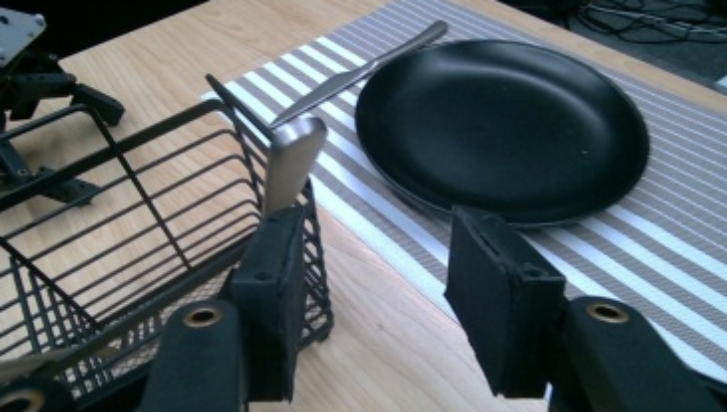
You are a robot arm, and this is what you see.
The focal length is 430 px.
The surface at (490, 122) closer than 0.2 m to the lens?
Nope.

Answer this for the image: the surface at (381, 383) closer to the camera than the surface at (666, 150)?
Yep.

Identify the one closer to the camera: the surface at (110, 293) or the surface at (644, 154).
The surface at (110, 293).

For this image, determine the depth of the surface at (481, 172).
0.320 m.

How far is it from the surface at (381, 383) over to the surface at (134, 18)?
1.125 m.

Between the surface at (644, 154) and the surface at (666, 150), how far is it?
0.057 m.

Give me the depth of the surface at (134, 18).
1.030 m.

How far would I have to move to get from the surface at (490, 122) to the surface at (481, 172) in a straight line?
0.057 m.

